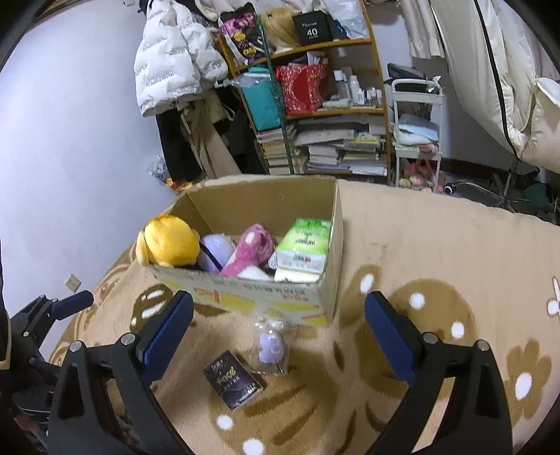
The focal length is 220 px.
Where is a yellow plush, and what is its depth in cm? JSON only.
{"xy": [169, 241], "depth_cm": 24.0}
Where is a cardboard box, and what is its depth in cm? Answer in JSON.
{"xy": [244, 294], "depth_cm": 20.7}
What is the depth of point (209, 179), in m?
1.22
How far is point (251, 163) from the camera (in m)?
1.27
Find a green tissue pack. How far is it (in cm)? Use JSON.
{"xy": [304, 241], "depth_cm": 21.8}
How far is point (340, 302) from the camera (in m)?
0.25
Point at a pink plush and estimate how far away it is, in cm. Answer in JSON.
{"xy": [252, 252], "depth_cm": 28.1}
